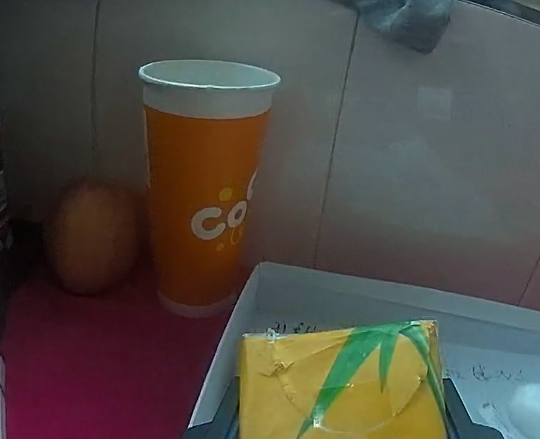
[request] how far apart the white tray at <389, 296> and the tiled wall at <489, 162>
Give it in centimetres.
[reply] ~12.9 centimetres
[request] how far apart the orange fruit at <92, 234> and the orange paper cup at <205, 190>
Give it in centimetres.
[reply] ~9.4 centimetres
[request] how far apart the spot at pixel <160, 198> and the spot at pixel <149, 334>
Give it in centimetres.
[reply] ~9.4 centimetres
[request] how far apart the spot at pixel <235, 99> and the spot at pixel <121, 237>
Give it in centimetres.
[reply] ~13.3 centimetres
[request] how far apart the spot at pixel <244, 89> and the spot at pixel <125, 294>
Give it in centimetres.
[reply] ~18.0 centimetres
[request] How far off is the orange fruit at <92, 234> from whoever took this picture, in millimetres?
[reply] ~286 millimetres
